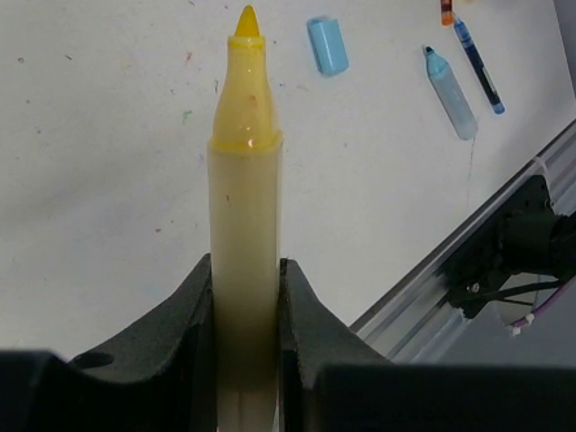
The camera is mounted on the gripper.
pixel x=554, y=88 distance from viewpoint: 630 mm
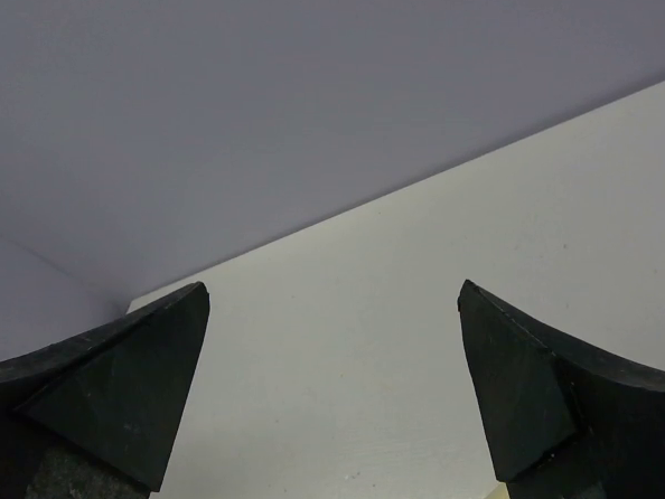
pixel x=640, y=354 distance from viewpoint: 378 mm
